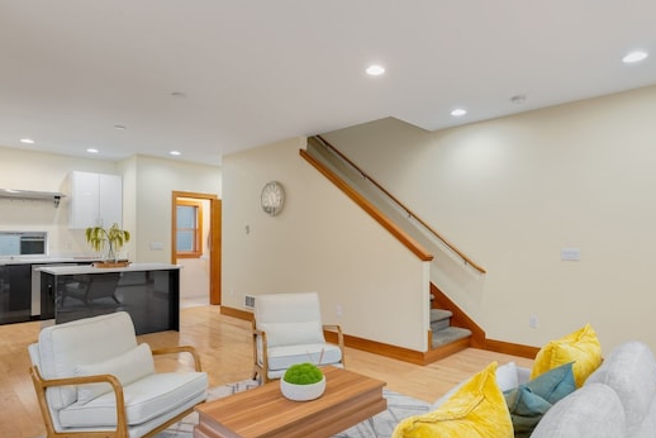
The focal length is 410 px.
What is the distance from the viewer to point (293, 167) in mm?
5733

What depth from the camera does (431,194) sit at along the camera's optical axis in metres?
5.28

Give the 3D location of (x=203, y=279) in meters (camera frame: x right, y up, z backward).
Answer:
(-2.75, -1.34, -9.15)

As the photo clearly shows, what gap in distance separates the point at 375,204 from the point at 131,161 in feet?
14.1

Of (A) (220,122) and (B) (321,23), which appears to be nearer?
(B) (321,23)

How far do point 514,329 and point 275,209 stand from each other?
343 cm

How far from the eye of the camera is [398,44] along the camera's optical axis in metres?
2.97

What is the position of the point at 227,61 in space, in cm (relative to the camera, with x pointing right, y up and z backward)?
(-78, 122, -329)

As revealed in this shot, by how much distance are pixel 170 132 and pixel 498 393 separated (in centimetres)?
525

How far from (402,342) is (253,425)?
2.71 metres

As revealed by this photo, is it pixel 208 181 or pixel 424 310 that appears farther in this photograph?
pixel 208 181

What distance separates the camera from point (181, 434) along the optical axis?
266cm

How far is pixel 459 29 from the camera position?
9.01 feet

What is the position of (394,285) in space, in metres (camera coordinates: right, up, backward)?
(0.74, -0.74, -4.54)

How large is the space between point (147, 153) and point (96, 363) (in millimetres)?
5209

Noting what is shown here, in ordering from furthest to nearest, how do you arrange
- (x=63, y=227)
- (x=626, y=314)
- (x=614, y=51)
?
(x=63, y=227), (x=626, y=314), (x=614, y=51)

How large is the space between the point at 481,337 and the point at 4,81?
5418 millimetres

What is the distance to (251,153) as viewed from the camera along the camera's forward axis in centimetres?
641

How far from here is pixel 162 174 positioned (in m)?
7.33

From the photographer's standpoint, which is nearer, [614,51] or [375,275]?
[614,51]

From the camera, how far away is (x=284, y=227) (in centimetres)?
585

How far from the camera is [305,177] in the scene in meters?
5.55

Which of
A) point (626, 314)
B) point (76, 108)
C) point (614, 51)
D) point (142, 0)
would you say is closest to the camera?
point (142, 0)
